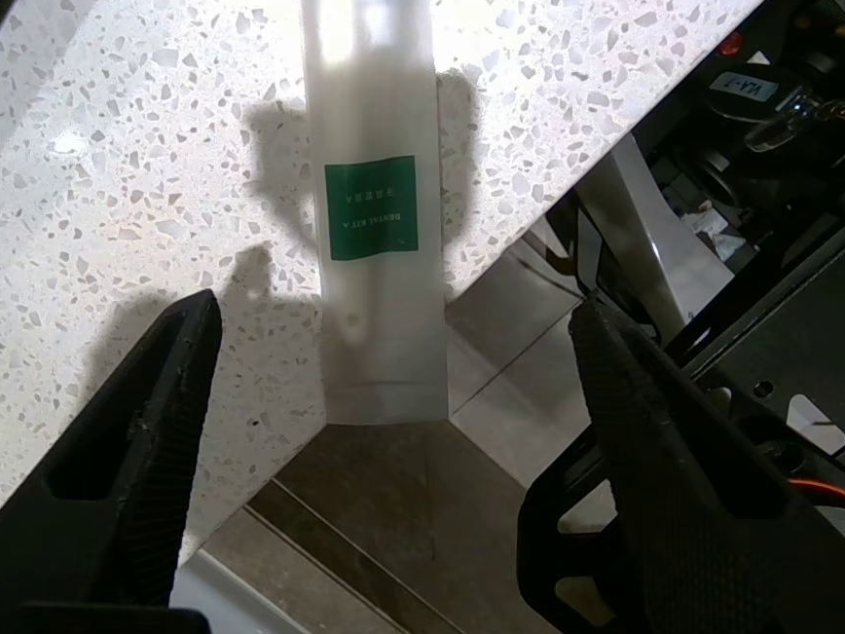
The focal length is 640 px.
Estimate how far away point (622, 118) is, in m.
0.182
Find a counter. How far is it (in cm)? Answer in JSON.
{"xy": [43, 233], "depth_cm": 20.5}
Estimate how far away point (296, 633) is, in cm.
58.3
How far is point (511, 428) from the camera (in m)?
1.151
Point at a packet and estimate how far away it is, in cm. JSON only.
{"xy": [376, 213], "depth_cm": 18.7}
